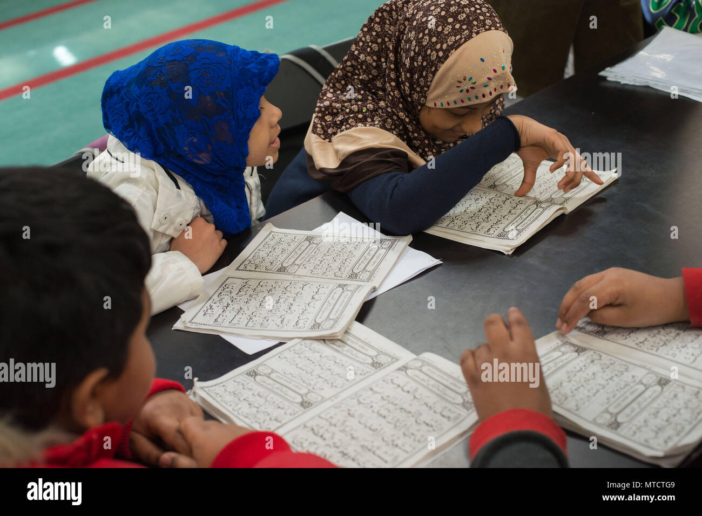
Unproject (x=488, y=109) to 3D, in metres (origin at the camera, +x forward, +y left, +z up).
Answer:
(1.33, -0.30, 0.33)

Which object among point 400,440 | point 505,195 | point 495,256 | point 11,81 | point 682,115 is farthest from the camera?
point 11,81

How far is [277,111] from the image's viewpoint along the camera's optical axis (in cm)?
125

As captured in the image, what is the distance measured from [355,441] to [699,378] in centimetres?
43

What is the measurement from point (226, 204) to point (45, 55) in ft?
13.1

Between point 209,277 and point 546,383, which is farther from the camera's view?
point 209,277

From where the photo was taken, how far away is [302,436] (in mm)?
711

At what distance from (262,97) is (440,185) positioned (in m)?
0.42

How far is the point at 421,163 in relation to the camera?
134 cm

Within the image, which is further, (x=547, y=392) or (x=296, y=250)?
(x=296, y=250)

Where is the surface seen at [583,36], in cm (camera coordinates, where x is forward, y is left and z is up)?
(238, -92, 87)

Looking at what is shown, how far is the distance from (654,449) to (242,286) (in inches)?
26.1

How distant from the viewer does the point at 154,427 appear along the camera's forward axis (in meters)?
0.74

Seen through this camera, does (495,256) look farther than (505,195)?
No

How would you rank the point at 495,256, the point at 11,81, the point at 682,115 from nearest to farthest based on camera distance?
the point at 495,256 → the point at 682,115 → the point at 11,81

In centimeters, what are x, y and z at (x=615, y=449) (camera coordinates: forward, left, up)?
(67, -29, -21)

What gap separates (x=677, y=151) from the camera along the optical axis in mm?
1337

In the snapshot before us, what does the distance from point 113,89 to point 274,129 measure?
32 cm

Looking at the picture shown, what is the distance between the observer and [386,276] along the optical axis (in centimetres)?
101

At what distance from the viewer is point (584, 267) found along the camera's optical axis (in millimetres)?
990

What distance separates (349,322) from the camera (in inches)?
35.6

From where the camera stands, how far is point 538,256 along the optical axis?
3.39ft

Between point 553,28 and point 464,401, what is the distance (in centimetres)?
203
